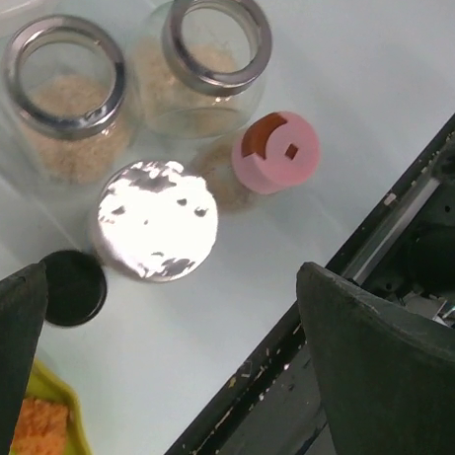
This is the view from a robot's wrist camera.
**Which is farther from the gripper's fingertips, the silver-lidded jar near (153, 217) or the metal jar lid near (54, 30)?**
the metal jar lid

**Quick question: the bottle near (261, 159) or the metal-lidded jar near (63, 65), which is farther from the gripper's fingertips?**
the metal-lidded jar

